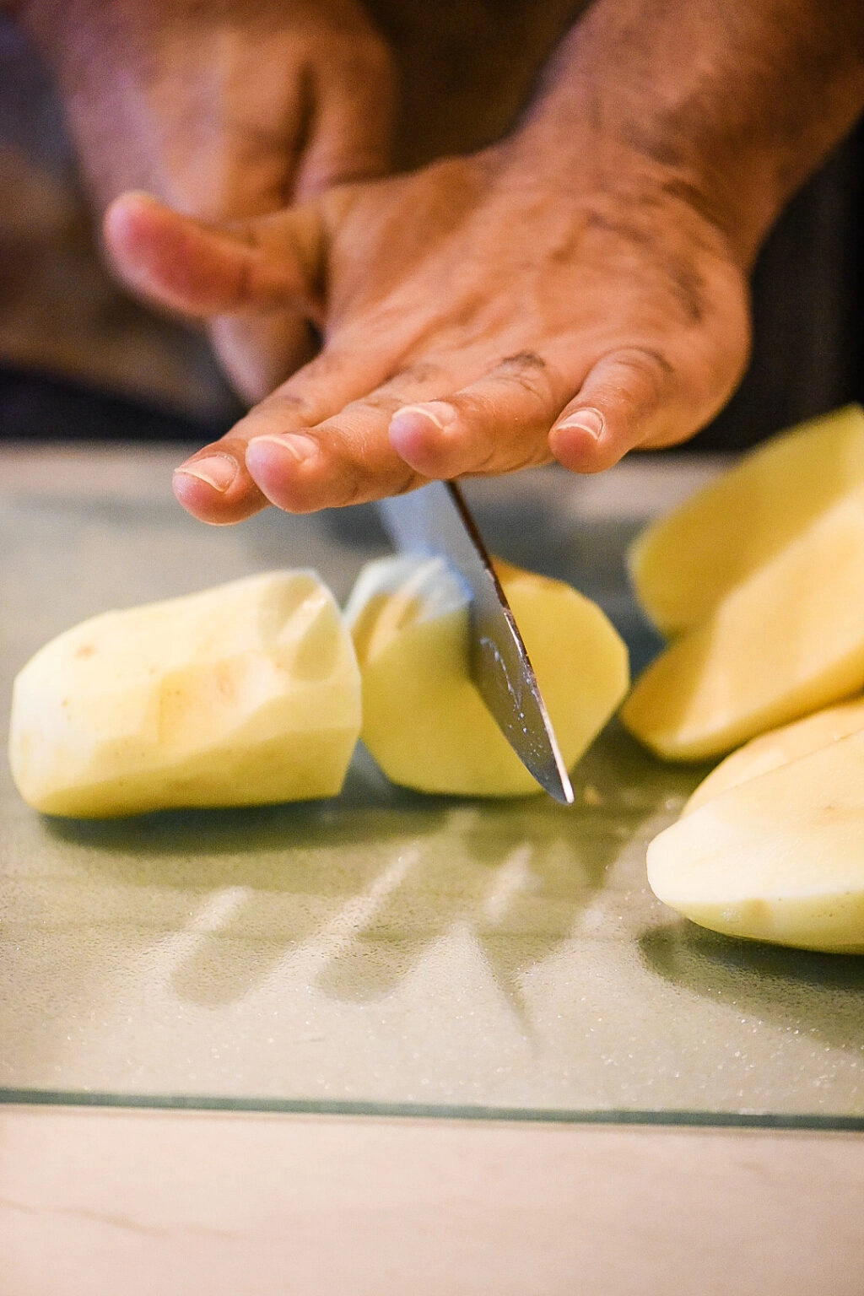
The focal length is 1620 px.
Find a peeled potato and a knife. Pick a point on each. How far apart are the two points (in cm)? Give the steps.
Peeled potato: at (191, 704), depth ≈ 34.1 cm
Knife: at (490, 625), depth ≈ 34.2 cm
Offset in the image plane ≈ 6.5 cm
Depth offset = 34.2 - 34.1 = 0.1 cm
Distance = sqrt(offset in the image plane^2 + depth offset^2) = sqrt(6.5^2 + 0.1^2) = 6.5 cm
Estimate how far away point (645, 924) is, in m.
0.318
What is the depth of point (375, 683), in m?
0.356
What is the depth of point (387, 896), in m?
0.328
